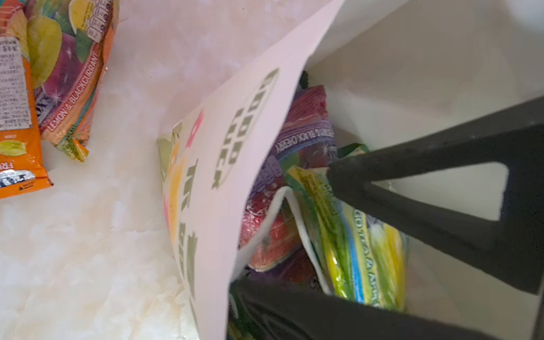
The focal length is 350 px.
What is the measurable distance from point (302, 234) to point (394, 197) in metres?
0.04

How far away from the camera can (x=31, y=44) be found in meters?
0.24

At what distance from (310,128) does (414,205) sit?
0.10 m

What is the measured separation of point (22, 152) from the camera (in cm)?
23.4

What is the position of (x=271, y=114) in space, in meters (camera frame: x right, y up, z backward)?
(-0.001, 0.012, -0.086)

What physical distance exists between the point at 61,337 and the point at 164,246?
10.6cm

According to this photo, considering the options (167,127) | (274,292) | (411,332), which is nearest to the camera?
(411,332)

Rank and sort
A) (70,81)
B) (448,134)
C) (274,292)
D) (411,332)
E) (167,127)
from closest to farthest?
(411,332), (274,292), (448,134), (70,81), (167,127)

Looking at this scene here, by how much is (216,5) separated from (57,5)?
0.510 ft

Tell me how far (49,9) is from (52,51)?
0.03 metres

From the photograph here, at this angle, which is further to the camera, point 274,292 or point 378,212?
point 378,212

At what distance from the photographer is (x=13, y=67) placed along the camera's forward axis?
0.23m

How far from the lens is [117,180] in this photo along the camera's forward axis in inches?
11.64

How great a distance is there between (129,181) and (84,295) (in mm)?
98

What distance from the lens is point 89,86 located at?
26.8 cm

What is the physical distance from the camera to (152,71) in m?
0.32

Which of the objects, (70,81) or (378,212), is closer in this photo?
(378,212)

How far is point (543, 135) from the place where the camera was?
0.11 m

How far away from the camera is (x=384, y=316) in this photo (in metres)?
0.08

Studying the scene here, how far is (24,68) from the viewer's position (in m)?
0.23

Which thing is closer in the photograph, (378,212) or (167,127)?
(378,212)

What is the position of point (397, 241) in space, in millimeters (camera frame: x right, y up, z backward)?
(63, -35, -192)

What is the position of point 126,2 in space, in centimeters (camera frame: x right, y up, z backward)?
(-13.6, 14.3, -32.1)
